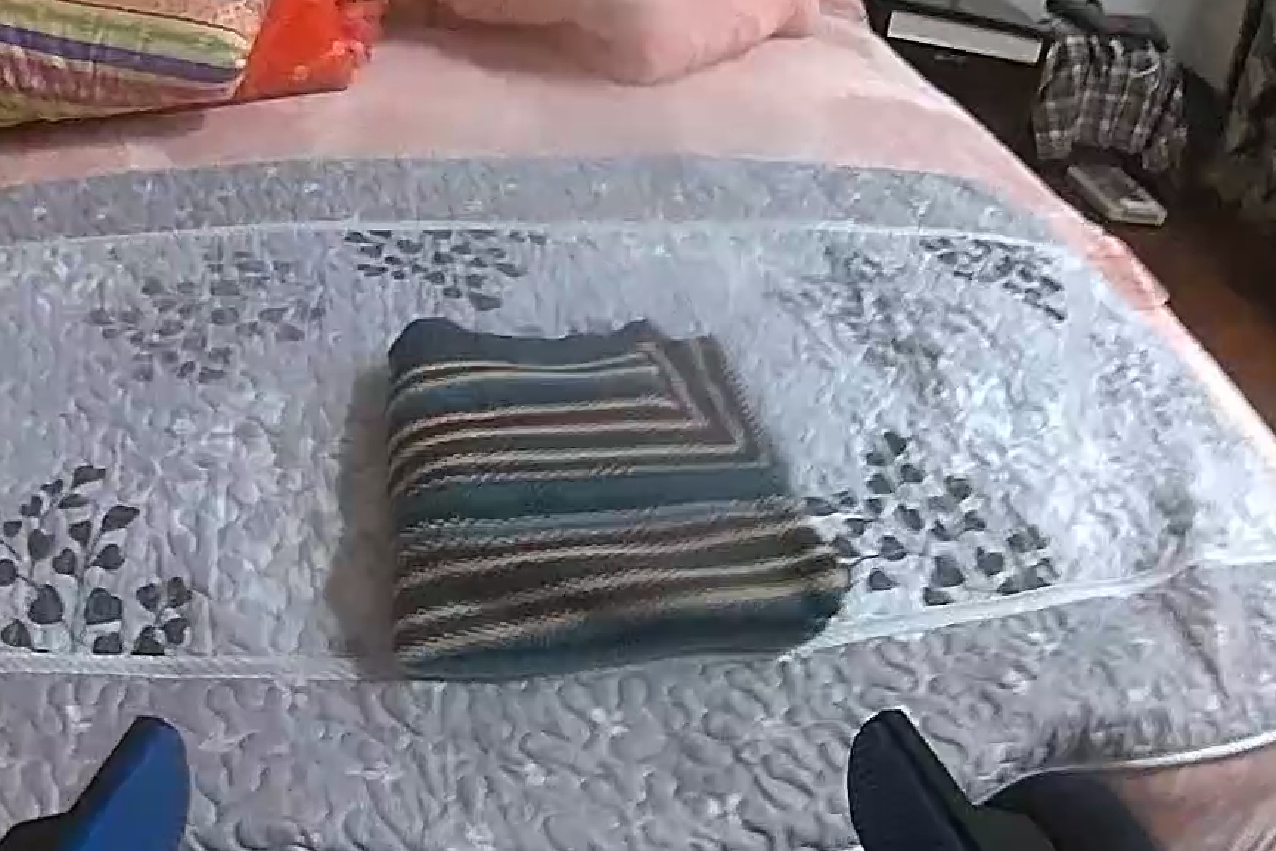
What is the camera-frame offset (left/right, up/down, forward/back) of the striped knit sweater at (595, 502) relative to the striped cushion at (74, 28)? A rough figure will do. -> 71 centimeters to the right, 68 centimeters down, 39 centimeters back.
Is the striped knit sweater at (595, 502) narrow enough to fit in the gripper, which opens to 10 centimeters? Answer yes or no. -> No.
